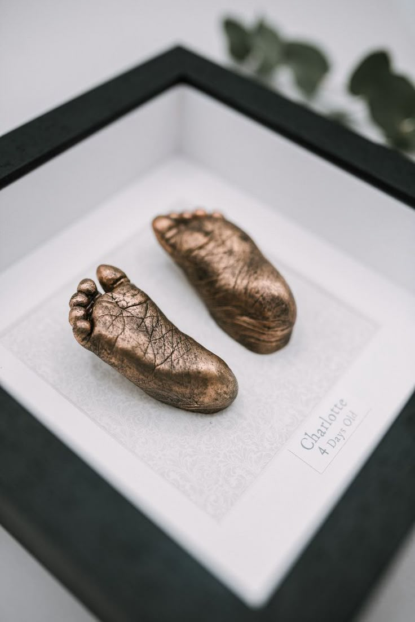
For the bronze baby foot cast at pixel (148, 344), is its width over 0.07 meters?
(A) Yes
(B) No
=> B
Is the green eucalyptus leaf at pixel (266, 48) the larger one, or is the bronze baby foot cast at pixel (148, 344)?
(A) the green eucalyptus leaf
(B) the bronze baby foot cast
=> B
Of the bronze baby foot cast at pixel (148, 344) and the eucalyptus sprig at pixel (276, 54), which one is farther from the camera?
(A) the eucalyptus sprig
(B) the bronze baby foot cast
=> A
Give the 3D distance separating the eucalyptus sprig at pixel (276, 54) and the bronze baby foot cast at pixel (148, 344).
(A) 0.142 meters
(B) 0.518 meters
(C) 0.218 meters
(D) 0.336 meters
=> C
